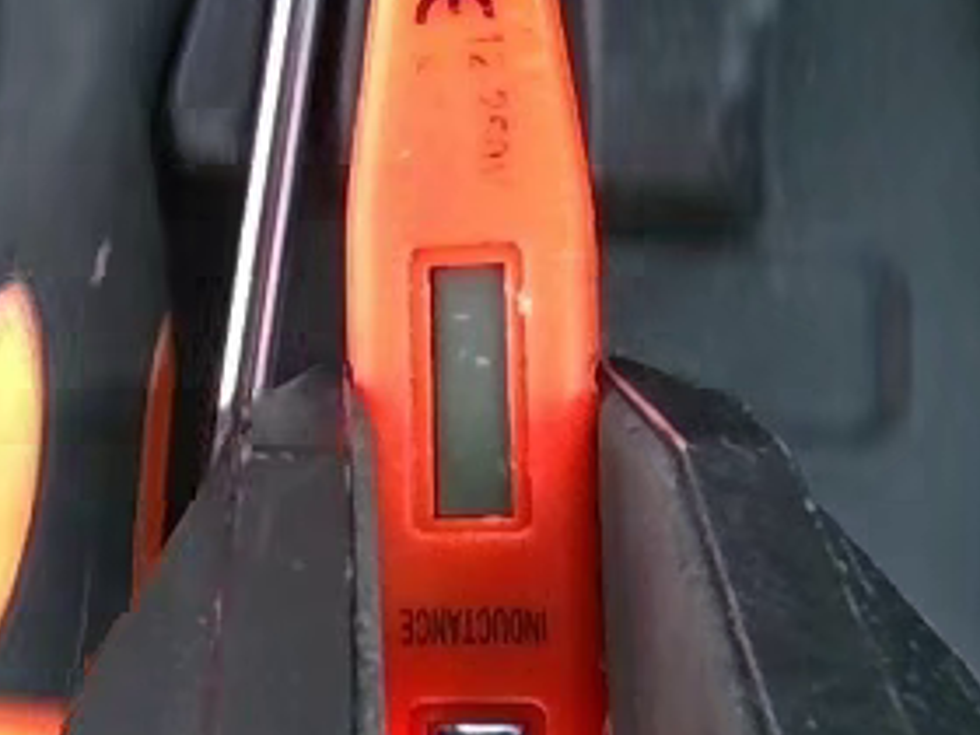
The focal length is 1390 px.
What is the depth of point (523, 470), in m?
0.092
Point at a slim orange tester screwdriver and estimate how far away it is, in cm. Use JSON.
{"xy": [446, 372], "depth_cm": 9.4}
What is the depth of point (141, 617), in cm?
6.9
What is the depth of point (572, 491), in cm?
9.2
